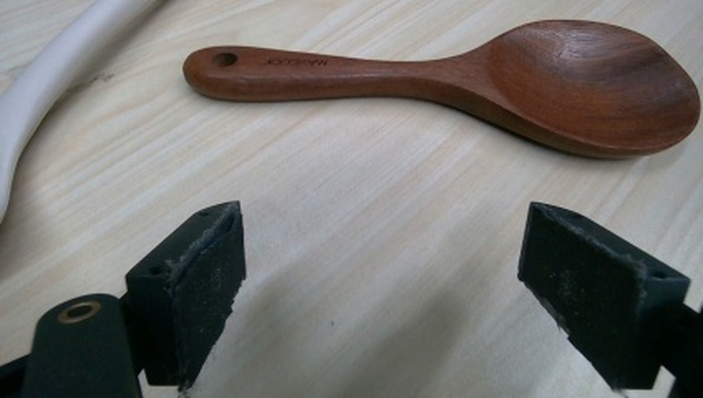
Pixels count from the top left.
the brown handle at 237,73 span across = 2 cm
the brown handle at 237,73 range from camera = 15 cm
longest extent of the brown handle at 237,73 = 10 cm
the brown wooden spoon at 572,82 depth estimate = 17 cm
